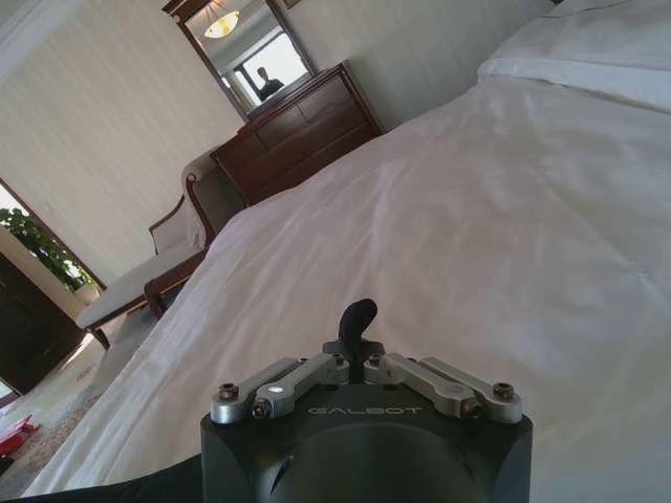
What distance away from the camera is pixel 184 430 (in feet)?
1.757

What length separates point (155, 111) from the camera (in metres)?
3.394

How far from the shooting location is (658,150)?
447 millimetres

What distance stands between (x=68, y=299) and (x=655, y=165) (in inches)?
221.98

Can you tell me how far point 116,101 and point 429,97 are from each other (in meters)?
2.550

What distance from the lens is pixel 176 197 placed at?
3.736 meters

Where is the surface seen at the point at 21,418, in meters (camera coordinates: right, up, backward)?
(-2.648, -1.399, -3.487)

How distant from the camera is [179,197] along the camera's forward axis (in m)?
3.732

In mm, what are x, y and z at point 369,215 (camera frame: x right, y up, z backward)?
(75, 77, -789)

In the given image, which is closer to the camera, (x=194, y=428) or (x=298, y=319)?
(x=194, y=428)

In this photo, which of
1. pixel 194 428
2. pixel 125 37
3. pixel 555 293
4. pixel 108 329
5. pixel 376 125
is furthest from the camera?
pixel 108 329

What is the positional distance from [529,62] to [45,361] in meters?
5.136

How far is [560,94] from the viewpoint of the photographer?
731 millimetres

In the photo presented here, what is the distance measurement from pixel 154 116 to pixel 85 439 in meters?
3.270

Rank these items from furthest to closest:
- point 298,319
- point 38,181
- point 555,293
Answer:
1. point 38,181
2. point 298,319
3. point 555,293

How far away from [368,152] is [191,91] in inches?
100.99

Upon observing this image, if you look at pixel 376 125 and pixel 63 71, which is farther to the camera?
pixel 63 71

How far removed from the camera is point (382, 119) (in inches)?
127.74

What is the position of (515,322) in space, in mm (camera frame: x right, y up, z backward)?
(171, -62, -378)

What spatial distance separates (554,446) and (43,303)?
548.0cm

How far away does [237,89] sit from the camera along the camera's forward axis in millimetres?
3215

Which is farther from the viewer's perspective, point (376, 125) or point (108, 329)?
point (108, 329)

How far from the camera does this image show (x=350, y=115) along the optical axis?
9.165 ft
